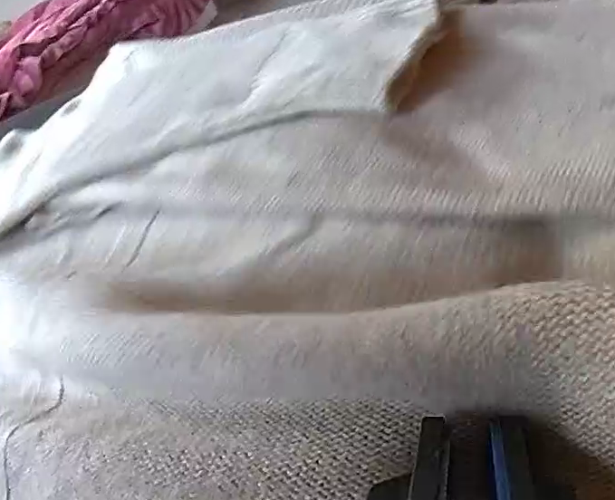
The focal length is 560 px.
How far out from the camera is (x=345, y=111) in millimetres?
193

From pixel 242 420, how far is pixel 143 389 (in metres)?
0.040

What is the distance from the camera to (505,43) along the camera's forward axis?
0.199m

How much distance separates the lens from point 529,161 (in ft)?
0.487

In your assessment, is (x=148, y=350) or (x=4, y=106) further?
(x=4, y=106)

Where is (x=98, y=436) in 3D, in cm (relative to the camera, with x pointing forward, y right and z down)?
(16.9, -7.3, 5.8)

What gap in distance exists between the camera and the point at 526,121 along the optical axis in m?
0.161

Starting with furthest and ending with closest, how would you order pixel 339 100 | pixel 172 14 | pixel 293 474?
pixel 172 14
pixel 339 100
pixel 293 474

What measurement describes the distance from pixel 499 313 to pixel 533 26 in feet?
0.484

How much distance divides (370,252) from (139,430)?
0.090 metres

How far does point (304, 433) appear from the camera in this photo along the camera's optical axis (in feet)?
0.449

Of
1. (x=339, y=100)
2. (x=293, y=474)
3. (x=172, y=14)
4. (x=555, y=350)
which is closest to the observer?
(x=555, y=350)

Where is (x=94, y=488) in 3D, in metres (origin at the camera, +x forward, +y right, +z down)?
(0.158, -0.072, 0.072)

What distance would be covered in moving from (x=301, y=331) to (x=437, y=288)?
38mm

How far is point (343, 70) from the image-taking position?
8.20 inches

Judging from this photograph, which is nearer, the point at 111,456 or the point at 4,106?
the point at 111,456

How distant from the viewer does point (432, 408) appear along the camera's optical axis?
123mm

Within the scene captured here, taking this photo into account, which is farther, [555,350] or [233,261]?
[233,261]

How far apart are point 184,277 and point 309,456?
0.081m

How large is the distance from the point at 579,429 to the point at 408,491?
0.039m

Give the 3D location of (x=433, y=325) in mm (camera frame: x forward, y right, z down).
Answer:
(126, 29, 18)

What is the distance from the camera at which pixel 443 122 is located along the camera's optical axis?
0.573 feet

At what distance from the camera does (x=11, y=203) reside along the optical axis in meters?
0.298
